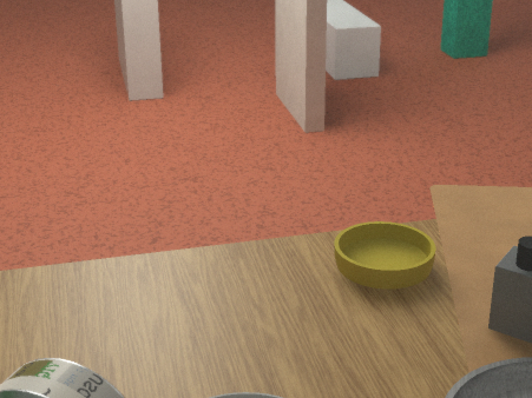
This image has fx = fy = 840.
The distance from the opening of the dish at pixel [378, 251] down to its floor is 13 mm.
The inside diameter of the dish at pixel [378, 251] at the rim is 73 mm.
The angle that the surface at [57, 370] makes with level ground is 0 degrees.
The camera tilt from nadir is 64 degrees.
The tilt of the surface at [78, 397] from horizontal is 26 degrees.
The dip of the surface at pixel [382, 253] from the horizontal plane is 0 degrees.
